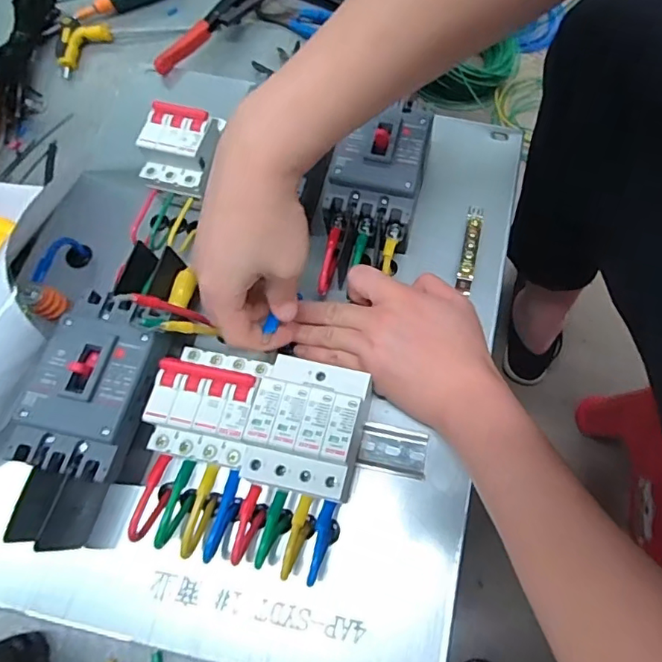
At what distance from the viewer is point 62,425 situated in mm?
397

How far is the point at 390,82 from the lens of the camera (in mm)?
313

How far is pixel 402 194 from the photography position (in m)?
0.429

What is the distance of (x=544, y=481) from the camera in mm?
308

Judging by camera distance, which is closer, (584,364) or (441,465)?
(441,465)

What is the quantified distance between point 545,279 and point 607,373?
322 millimetres

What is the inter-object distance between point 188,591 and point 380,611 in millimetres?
138

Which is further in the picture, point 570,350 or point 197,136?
point 570,350

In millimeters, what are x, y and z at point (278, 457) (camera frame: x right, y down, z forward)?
(-32, 86, 379)

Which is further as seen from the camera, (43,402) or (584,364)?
(584,364)

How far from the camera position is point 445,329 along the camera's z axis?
392mm

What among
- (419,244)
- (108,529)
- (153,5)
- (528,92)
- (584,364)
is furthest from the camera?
(528,92)

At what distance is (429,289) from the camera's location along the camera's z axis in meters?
0.421

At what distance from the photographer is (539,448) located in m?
0.328

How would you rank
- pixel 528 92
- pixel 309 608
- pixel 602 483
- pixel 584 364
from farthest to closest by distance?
pixel 528 92 → pixel 584 364 → pixel 602 483 → pixel 309 608

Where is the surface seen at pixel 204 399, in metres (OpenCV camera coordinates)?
(-0.082, 0.045, 0.383)

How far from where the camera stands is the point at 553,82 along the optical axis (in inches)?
20.33

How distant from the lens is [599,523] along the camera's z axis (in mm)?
288

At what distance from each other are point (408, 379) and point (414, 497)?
0.093 m

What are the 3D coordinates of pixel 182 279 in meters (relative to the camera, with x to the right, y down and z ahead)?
(-0.120, -0.045, 0.465)

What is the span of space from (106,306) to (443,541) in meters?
0.314

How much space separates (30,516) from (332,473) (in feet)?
0.684
